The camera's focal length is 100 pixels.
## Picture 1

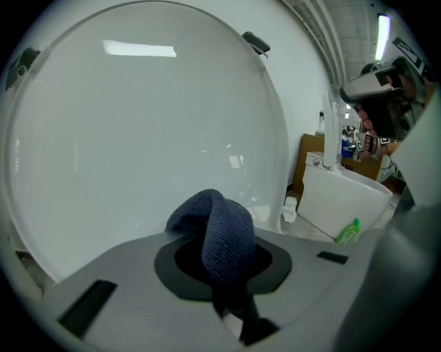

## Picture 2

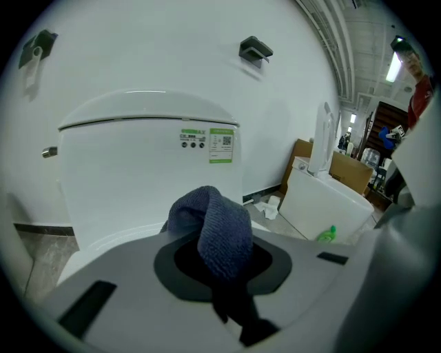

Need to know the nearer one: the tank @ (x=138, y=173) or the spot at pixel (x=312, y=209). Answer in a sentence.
Checking the tank @ (x=138, y=173) against the spot at pixel (x=312, y=209), the one with less depth is the tank @ (x=138, y=173).
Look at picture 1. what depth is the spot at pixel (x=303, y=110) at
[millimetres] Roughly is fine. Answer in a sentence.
Measured from the camera, the spot at pixel (x=303, y=110) is 776 mm away.
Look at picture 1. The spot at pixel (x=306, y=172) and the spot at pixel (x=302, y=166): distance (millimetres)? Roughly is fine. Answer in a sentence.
In the real scene, the spot at pixel (x=306, y=172) and the spot at pixel (x=302, y=166) are separated by 402 mm, point to point.
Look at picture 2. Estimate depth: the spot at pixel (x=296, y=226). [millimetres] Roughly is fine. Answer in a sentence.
From the lens, the spot at pixel (x=296, y=226) is about 672 mm away.
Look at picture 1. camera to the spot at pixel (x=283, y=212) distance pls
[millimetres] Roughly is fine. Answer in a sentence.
The spot at pixel (x=283, y=212) is at a depth of 749 mm.
